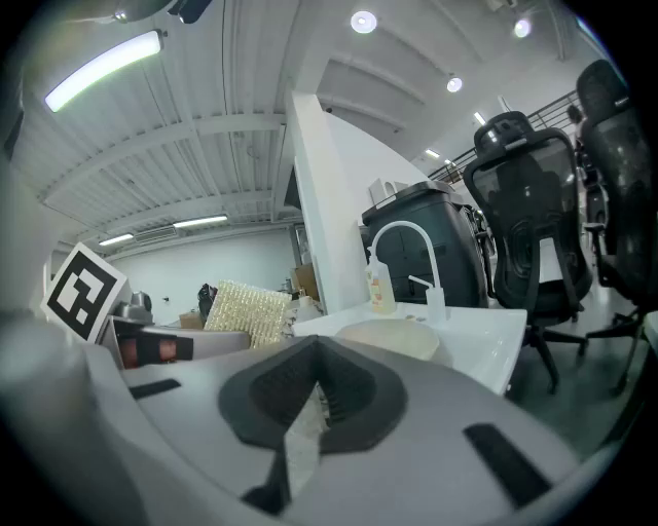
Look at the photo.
Question: What's the depth to the surface at (452, 177)?
Answer: Along the camera's viewing axis, the surface at (452, 177) is 4.00 meters out.

Question: Need the farther of the surface at (277, 186) and the surface at (419, 258) from the camera.
Answer: Of the surface at (277, 186) and the surface at (419, 258), the more distant from the viewpoint is the surface at (277, 186).

Question: Find the depth of the surface at (249, 211).
Answer: The distance from the camera to the surface at (249, 211) is 3.23 meters.

Question: Which of the surface at (190, 228) and the surface at (404, 255) is the camera farther from?
Answer: Of the two, the surface at (190, 228) and the surface at (404, 255), the farther is the surface at (190, 228).

Question: distance from camera to the surface at (389, 238)?
Answer: The camera is separated from the surface at (389, 238) by 0.83 meters.

Question: Could you tell me how far apart the surface at (277, 186) and the surface at (419, 258) really are?
Answer: Between the surface at (277, 186) and the surface at (419, 258), the distance is 2.55 meters.

